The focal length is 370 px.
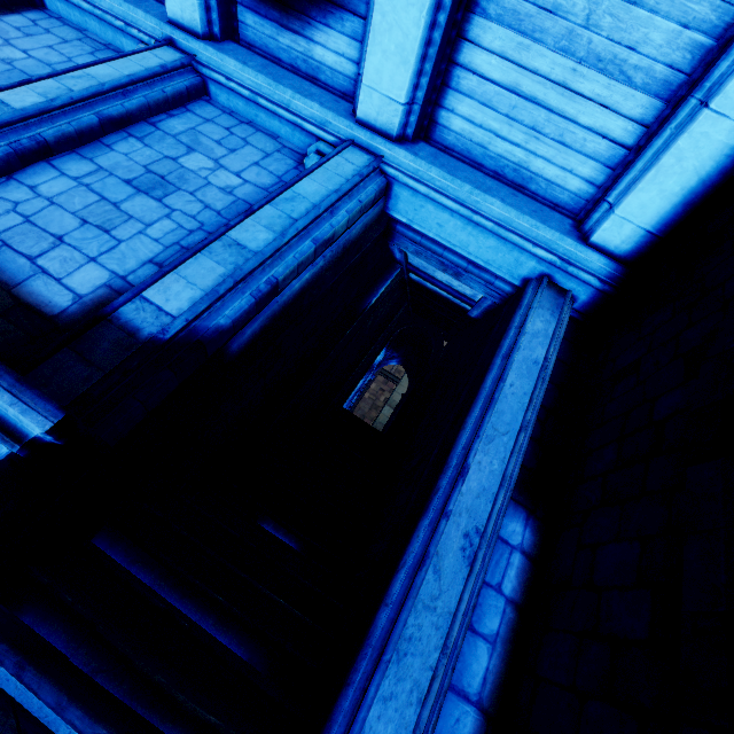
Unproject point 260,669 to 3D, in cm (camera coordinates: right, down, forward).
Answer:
(-85, 242, 294)

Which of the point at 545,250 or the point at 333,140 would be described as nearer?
the point at 545,250

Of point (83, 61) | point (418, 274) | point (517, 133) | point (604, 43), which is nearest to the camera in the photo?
point (604, 43)

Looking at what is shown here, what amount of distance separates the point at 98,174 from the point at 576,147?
5.46m

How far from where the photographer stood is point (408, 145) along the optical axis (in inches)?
188

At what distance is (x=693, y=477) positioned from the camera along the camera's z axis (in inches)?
87.7

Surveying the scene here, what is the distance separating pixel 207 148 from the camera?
15.7 feet

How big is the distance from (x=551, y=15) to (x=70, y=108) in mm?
5214

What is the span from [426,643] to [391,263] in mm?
6473

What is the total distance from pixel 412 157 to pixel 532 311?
2.47 meters

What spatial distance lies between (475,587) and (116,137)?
6198mm

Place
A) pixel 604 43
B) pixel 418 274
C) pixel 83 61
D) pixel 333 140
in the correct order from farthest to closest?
pixel 418 274 → pixel 83 61 → pixel 333 140 → pixel 604 43

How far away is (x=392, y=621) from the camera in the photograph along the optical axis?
2521mm

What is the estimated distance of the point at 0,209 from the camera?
143 inches

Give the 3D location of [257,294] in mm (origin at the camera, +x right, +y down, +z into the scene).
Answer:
(-1038, -690, 3477)

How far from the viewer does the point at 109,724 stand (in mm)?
2021

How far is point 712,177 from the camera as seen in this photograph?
3.46 meters

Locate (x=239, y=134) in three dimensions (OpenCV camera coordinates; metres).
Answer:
(-1.76, -3.20, 5.06)

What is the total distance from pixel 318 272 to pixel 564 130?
3249 millimetres

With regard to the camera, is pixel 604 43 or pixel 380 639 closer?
pixel 380 639

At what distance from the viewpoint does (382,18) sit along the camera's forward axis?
3.89m

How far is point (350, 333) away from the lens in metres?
6.73

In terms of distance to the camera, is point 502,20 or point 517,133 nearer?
point 502,20
